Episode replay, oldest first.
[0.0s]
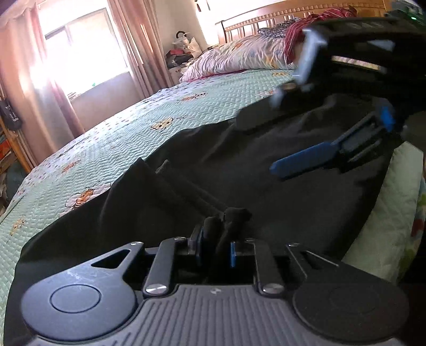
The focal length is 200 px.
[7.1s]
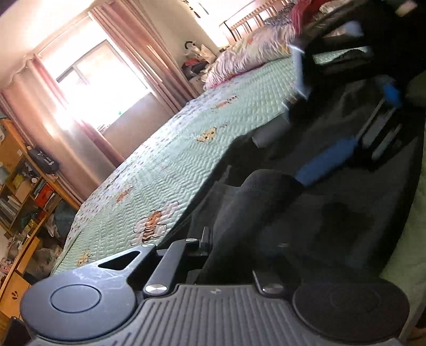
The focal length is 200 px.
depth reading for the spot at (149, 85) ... 218 cm.
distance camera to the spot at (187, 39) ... 225 cm.
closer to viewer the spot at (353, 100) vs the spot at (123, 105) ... The spot at (353, 100).
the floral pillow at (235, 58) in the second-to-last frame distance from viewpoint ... 106 cm.
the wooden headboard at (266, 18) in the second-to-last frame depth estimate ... 118 cm.
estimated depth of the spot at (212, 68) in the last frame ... 161 cm.
